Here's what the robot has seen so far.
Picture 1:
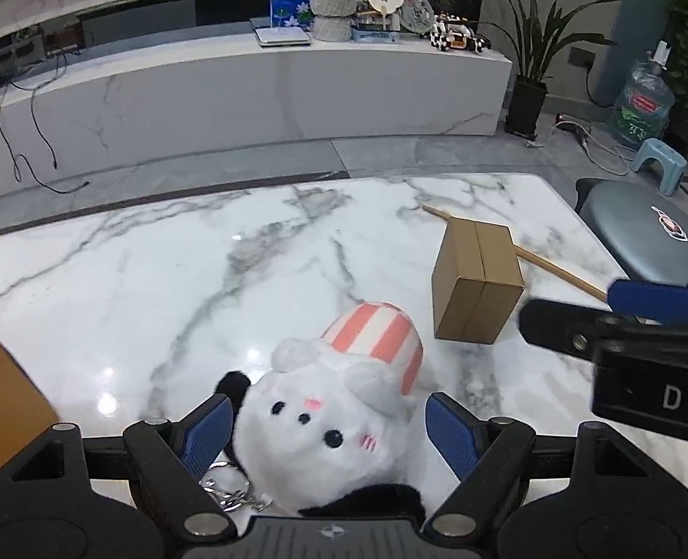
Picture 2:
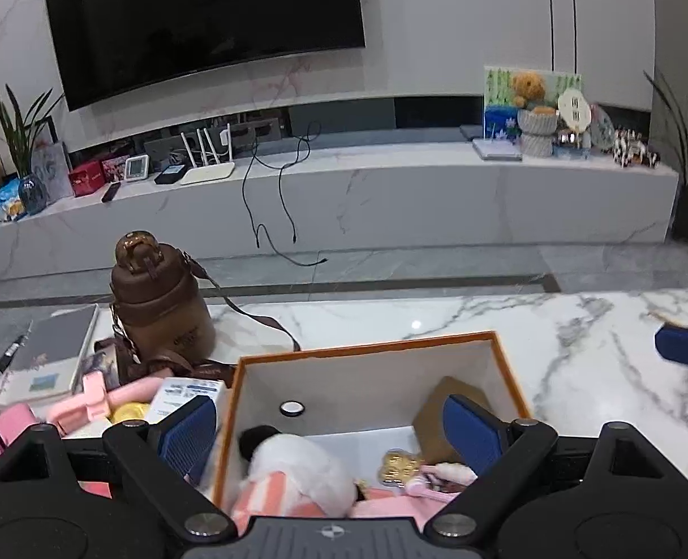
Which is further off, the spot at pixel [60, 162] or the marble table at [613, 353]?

The spot at pixel [60, 162] is deeper.

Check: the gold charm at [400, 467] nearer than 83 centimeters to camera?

yes

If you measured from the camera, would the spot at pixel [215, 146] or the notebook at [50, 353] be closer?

The notebook at [50, 353], it seems.

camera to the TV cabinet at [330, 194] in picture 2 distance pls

140 centimeters or so.

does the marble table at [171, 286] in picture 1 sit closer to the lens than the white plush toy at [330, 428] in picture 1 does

no

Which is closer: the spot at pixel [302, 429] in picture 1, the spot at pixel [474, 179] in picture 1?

That would be the spot at pixel [302, 429] in picture 1.

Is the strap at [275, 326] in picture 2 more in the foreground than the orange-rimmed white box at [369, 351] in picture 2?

no

